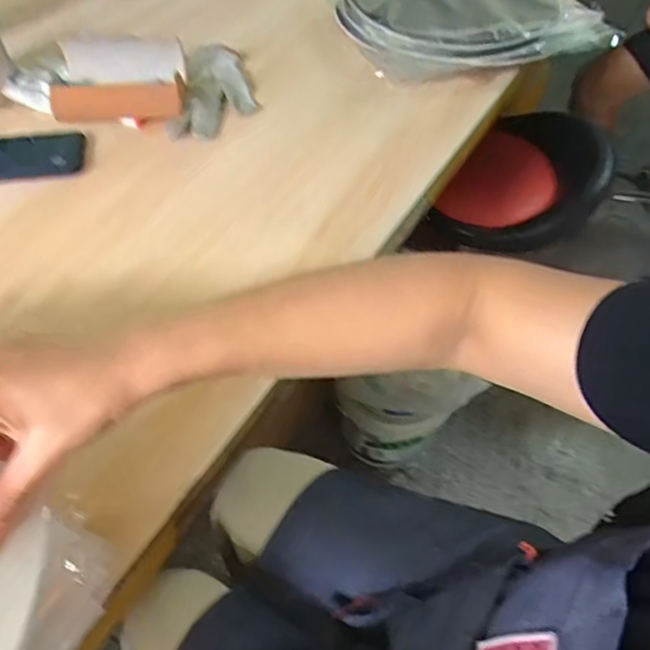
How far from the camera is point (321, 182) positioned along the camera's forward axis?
2.356 ft

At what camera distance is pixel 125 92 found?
2.331 feet

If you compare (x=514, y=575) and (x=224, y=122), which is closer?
(x=514, y=575)

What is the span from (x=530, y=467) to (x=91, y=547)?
3.635 feet

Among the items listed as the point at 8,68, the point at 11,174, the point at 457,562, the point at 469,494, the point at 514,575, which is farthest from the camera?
the point at 469,494

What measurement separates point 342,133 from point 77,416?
53.0 centimetres

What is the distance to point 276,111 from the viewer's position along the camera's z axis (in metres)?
0.742

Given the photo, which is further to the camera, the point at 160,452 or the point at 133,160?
the point at 133,160

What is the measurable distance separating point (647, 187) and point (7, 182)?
1.649 meters

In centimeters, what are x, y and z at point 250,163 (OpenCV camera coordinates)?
(-9.1, -19.8, 69.9)

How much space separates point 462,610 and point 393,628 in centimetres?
6.3

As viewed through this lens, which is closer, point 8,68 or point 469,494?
point 8,68

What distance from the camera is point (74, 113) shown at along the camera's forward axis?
2.272 ft

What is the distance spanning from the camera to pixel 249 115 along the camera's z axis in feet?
2.399

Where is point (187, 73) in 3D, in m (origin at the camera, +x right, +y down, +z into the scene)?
(-0.178, -0.326, 0.740)

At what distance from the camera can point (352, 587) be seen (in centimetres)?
55.3

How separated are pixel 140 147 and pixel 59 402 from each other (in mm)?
471

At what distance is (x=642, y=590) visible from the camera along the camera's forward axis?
24.3 cm

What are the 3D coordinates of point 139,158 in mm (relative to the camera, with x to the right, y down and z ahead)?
(-218, -196, 672)

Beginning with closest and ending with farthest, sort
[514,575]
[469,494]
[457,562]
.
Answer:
1. [514,575]
2. [457,562]
3. [469,494]

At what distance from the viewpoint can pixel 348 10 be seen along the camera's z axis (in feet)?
2.717

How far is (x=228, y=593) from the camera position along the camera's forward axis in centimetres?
58.5

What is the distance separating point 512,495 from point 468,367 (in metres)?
1.037
